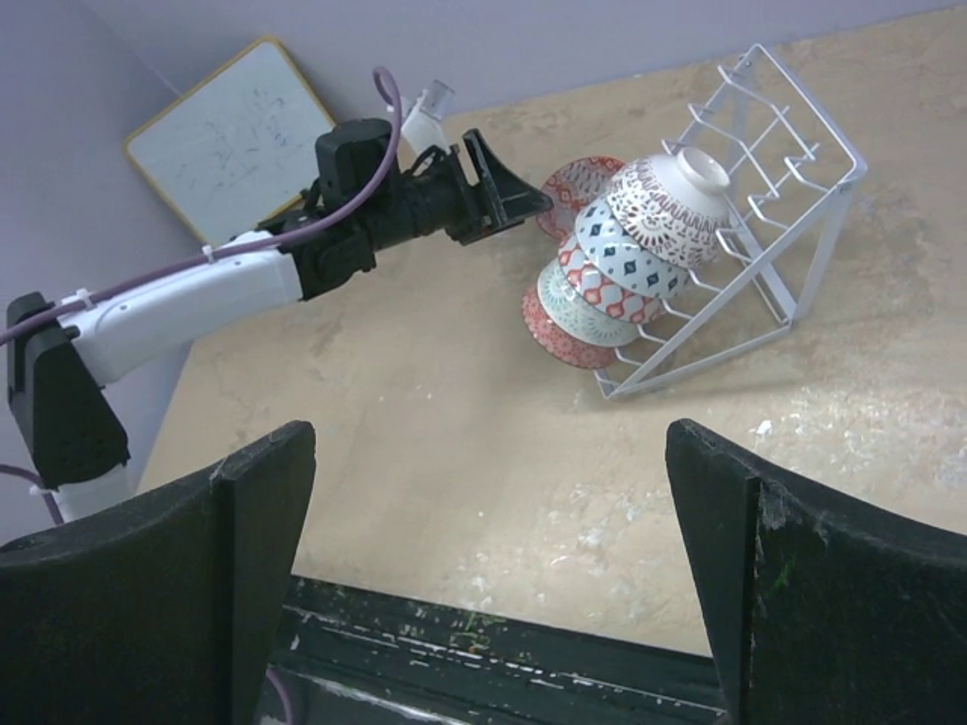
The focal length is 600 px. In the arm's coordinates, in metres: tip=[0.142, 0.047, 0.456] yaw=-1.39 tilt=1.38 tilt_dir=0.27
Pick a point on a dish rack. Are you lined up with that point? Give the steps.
Dish rack: pixel (750, 268)
Spot straight below the gripper: (701, 599)
Error right in the image ≈ 0.088 m
Error up in the image ≈ 0.230 m
Image right, in the arm's axes = (cos(yaw), sin(yaw)) = (cos(-1.39), sin(-1.39)) = (0.180, -0.984)
Image up, in the arm's axes = (-sin(yaw), cos(yaw)) = (0.984, 0.180)
Move = error right × image right + error up × image up = 0.088 × (0.180, -0.984) + 0.230 × (0.984, 0.180) = (0.242, -0.045) m
Target = tip + move = (0.142, 0.047) + (0.242, -0.045) = (0.384, 0.002) m
Distance to move = √(0.242² + (-0.045)²) = 0.246 m
Lined up (within 0.02 m)? 0.246 ≥ 0.02, so no
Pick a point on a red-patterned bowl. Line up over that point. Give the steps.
Red-patterned bowl: pixel (585, 355)
Spot straight below the gripper: (701, 599)
Error right in the image ≈ -0.067 m
Error up in the image ≈ 0.217 m
Image right, in the arm's axes = (cos(yaw), sin(yaw)) = (cos(-1.39), sin(-1.39)) = (0.180, -0.984)
Image up, in the arm's axes = (-sin(yaw), cos(yaw)) = (0.984, 0.180)
Move = error right × image right + error up × image up = -0.067 × (0.180, -0.984) + 0.217 × (0.984, 0.180) = (0.201, 0.105) m
Target = tip + move = (0.142, 0.047) + (0.201, 0.105) = (0.343, 0.152) m
Distance to move = √(0.201² + 0.105²) = 0.227 m
Lined up already (within 0.02 m)? 0.227 ≥ 0.02, so no
